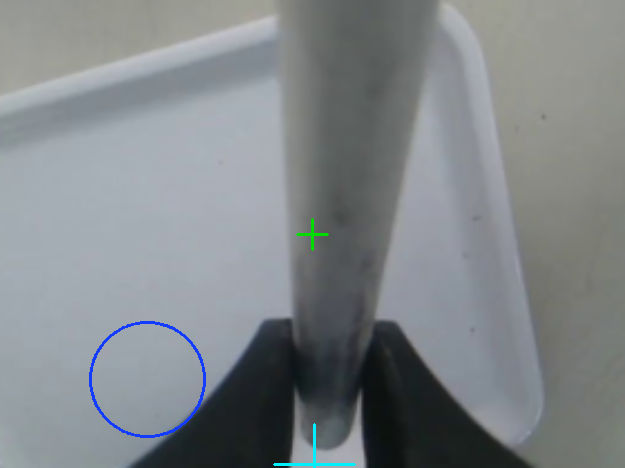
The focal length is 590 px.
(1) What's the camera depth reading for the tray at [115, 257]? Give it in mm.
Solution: 241 mm
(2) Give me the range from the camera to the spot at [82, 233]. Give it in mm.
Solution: 238 mm
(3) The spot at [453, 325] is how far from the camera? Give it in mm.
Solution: 239 mm
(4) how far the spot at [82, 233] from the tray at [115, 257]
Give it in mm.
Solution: 15 mm
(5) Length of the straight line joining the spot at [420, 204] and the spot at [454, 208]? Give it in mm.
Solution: 12 mm
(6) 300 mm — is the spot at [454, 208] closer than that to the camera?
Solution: yes
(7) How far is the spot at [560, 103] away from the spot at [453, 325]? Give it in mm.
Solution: 95 mm
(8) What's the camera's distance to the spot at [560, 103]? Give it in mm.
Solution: 197 mm
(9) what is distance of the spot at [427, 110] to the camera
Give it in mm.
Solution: 201 mm
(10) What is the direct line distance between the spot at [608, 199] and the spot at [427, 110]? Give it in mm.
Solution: 73 mm
